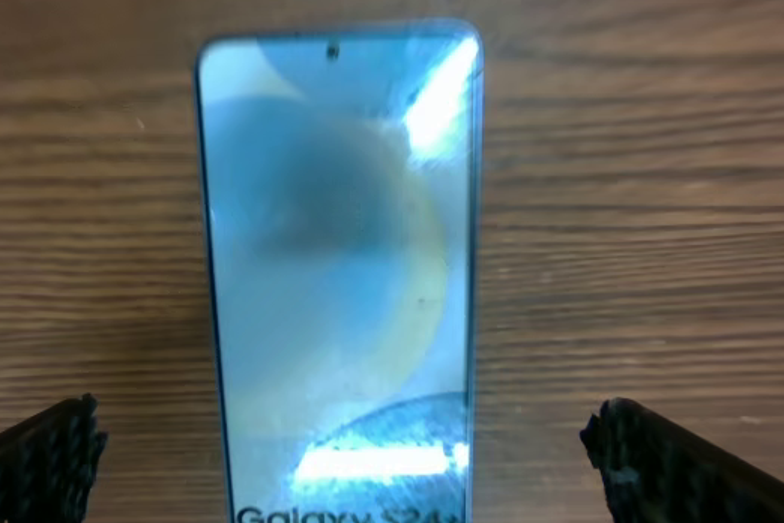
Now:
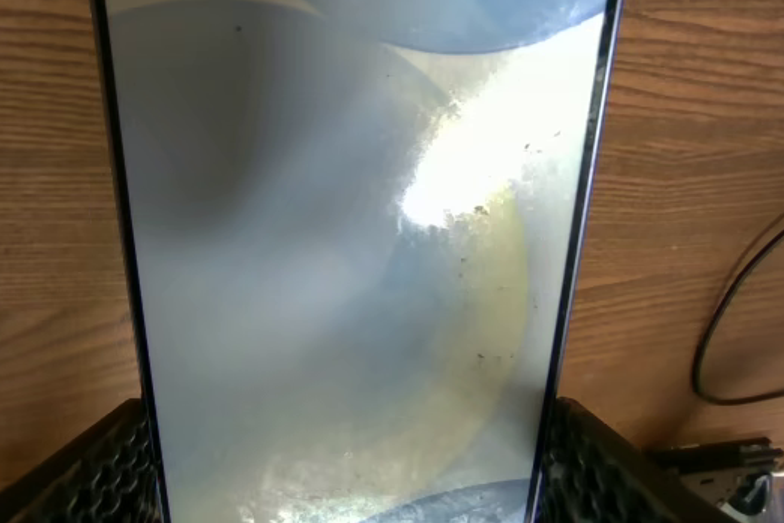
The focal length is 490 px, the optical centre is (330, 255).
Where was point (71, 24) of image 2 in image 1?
[54, 149]
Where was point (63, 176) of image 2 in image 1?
[45, 369]
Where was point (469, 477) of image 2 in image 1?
moved
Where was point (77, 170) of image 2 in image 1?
[63, 359]
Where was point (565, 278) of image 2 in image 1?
moved
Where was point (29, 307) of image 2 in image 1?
out of view
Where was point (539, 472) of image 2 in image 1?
on the gripper
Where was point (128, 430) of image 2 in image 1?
on the gripper
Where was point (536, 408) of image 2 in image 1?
on the gripper
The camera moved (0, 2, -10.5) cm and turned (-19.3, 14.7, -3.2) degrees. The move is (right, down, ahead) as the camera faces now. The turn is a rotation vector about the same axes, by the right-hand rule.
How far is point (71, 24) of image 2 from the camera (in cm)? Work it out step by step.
In image 1: (54, 149)
Lens distortion: small
Without the rotation = (54, 149) rotated by (19.3, -14.7, 3.2) degrees = (-206, -127)
Disparity in x = -206 − 71 = -277 px
Pixels from centre = -206 − 330 = -536 px
Depth = (focal length × move right − pixels from centre × move ahead) ÷ disparity = (490 × 0 − (-536) × (-10.5)) ÷ (-277) = (0 − 5628) ÷ (-277) = -5628 ÷ (-277) = 20.3 cm
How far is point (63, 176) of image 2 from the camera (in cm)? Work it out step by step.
In image 1: (45, 369)
Lens distortion: small
Without the rotation = (45, 369) rotated by (19.3, -14.7, 3.2) degrees = (-153, 184)
Disparity in x = -153 − 63 = -216 px
Pixels from centre = -153 − 330 = -483 px
Depth = (focal length × move right − pixels from centre × move ahead) ÷ disparity = (490 × 0 − (-483) × (-10.5)) ÷ (-216) = (0 − 5071.5) ÷ (-216) = -5071.5 ÷ (-216) = 23.5 cm
